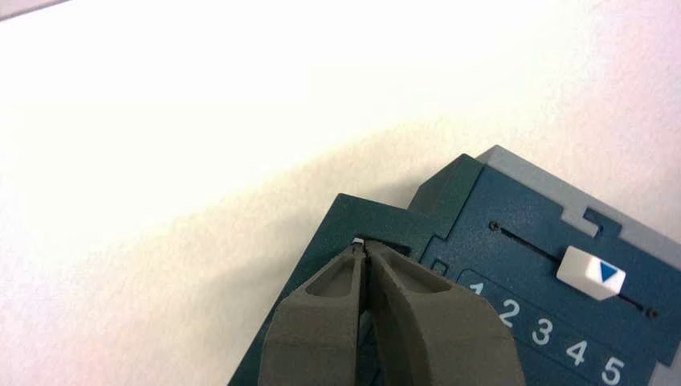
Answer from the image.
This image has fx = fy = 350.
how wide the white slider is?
about 0.014 m
